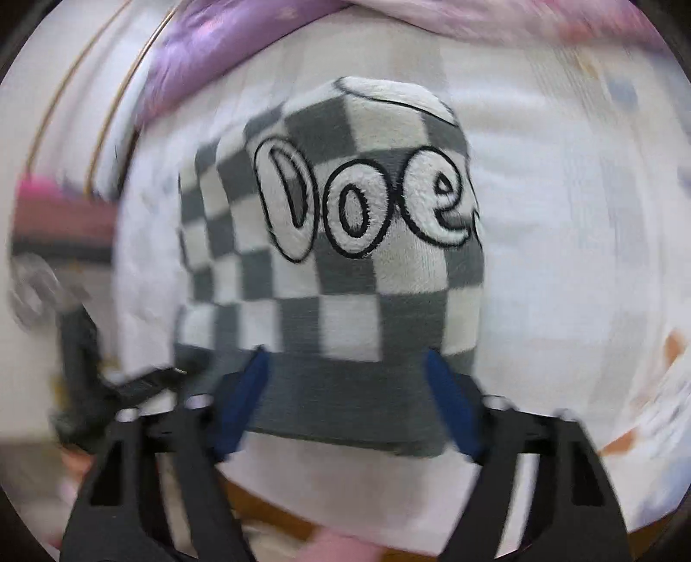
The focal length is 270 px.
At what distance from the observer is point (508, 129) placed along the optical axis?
0.199 metres

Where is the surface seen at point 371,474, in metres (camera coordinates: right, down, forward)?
(0.025, 0.215, 0.237)

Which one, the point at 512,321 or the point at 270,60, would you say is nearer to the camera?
the point at 512,321

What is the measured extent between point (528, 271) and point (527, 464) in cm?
18.4

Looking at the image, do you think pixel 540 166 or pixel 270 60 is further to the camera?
pixel 270 60

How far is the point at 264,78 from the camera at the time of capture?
1.235 feet

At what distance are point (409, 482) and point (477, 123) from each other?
376 mm

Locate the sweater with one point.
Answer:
(346, 242)

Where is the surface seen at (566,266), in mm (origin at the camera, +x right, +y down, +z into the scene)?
(175, -11, 162)

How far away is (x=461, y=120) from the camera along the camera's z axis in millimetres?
223

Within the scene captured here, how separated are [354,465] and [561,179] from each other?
0.358m

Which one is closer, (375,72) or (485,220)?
(485,220)

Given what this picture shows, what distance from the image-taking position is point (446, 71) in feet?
0.745

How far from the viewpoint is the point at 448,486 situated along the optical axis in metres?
0.195

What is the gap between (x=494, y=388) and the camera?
188 millimetres

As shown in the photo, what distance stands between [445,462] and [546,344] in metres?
0.144

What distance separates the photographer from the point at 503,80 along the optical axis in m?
0.195

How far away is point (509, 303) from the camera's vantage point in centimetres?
18.6
